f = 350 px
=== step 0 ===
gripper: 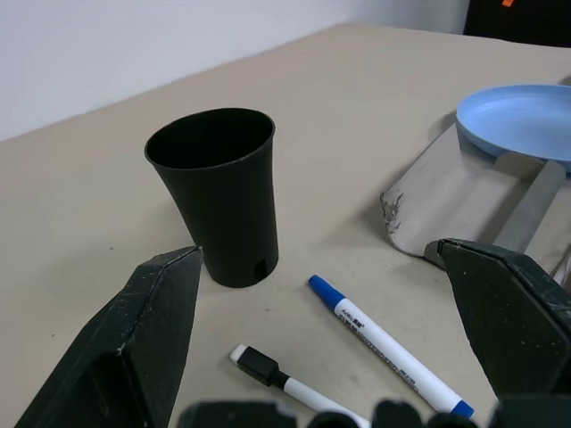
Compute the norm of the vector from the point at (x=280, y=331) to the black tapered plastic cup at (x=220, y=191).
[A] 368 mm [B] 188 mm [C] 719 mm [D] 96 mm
D
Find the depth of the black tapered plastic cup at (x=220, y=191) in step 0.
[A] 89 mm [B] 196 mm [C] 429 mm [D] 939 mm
B
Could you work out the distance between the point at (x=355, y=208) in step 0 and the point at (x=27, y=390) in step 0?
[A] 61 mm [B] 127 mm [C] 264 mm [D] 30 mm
C
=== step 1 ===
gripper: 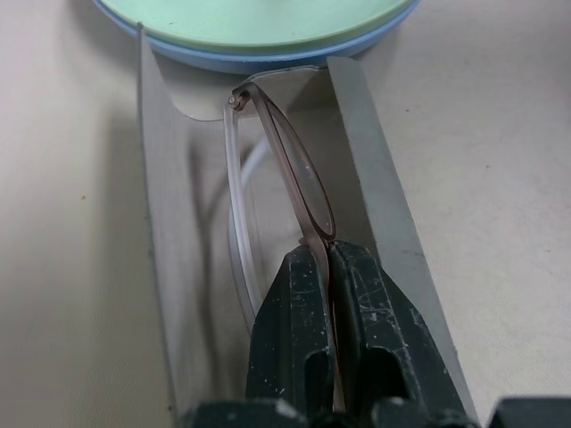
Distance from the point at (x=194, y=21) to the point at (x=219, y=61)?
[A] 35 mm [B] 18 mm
A
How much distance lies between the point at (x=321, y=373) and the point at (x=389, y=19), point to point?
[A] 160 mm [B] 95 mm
A
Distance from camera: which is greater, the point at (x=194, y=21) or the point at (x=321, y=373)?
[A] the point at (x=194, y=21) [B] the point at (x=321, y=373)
A
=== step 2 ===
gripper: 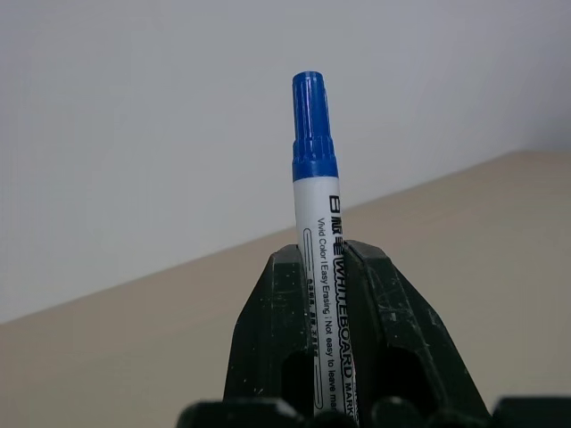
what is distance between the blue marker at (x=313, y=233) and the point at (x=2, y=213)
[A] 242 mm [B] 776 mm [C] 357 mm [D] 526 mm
D
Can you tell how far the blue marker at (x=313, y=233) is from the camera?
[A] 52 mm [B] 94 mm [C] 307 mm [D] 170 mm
B
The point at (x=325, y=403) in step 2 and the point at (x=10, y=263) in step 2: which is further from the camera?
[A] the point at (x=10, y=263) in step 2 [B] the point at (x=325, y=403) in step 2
A
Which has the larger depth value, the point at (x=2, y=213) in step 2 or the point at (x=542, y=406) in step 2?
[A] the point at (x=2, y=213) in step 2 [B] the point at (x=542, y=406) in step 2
A
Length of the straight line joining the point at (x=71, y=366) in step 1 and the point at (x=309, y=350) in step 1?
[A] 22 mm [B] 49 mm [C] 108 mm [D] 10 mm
C
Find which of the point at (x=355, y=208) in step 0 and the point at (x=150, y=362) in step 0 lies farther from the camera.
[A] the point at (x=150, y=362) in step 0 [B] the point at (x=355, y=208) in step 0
B
